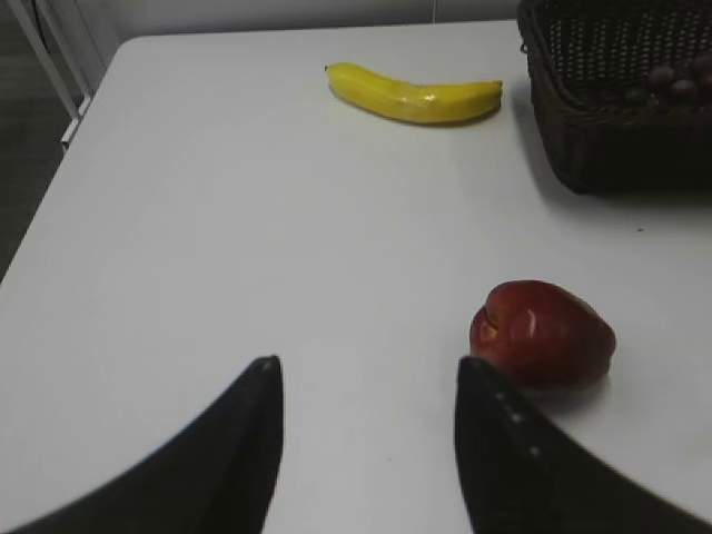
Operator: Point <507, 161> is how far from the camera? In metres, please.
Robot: 0.509 metres, roughly.
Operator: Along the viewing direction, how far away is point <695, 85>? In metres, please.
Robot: About 0.507 metres.
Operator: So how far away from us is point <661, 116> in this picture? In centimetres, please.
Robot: I'd estimate 38.9 centimetres.
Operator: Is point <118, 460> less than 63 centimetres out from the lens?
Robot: yep
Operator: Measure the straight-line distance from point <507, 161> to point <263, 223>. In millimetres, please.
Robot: Just about 232 millimetres.
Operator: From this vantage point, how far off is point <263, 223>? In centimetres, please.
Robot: Its depth is about 47.4 centimetres.
